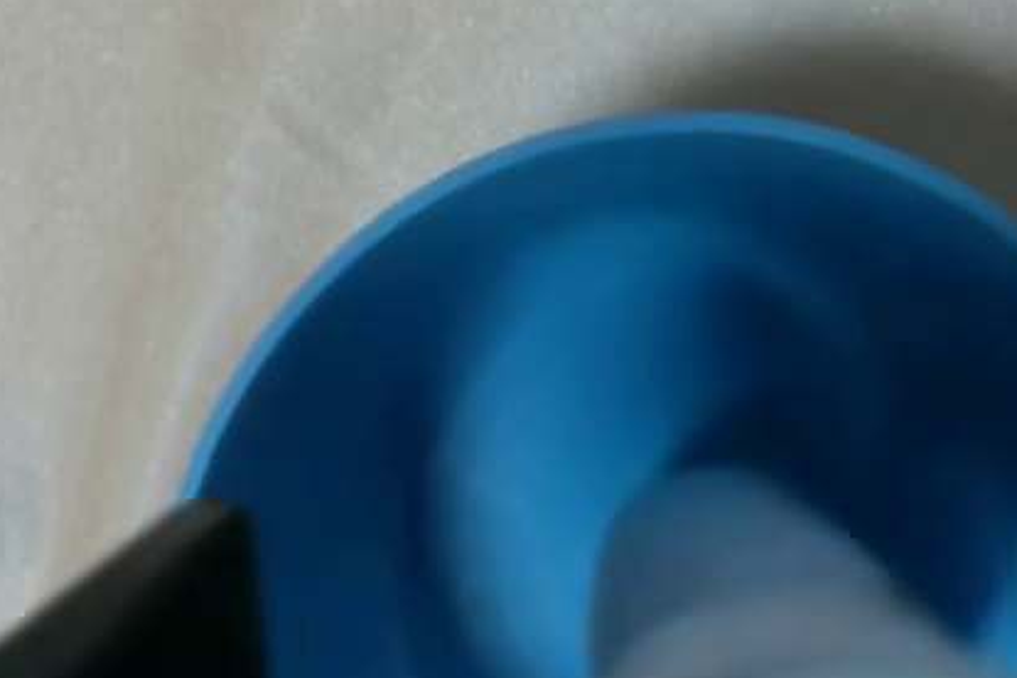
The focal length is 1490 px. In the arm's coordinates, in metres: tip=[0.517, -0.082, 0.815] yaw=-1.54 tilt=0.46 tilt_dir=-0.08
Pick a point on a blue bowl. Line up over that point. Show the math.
Blue bowl: at (620, 303)
Where the gripper would land: (699, 483)
Offset right in the picture ≈ -0.010 m
Offset up in the picture ≈ 0.025 m
Picture right, in the arm's axes = (cos(yaw), sin(yaw)) = (cos(-1.54), sin(-1.54)) = (0.031, -1.000)
Picture up, in the arm's axes = (-sin(yaw), cos(yaw)) = (1.000, 0.031)
Move = offset right * picture right + offset up * picture up = -0.010 * (0.031, -1.000) + 0.025 * (1.000, 0.031) = (0.025, 0.011) m
Target = tip + move = (0.517, -0.082) + (0.025, 0.011) = (0.542, -0.071) m
Distance to move = sqrt(0.025^2 + 0.011^2) = 0.027 m
Lined up to begin with (within 0.02 m)? 0.027 >= 0.02, so no
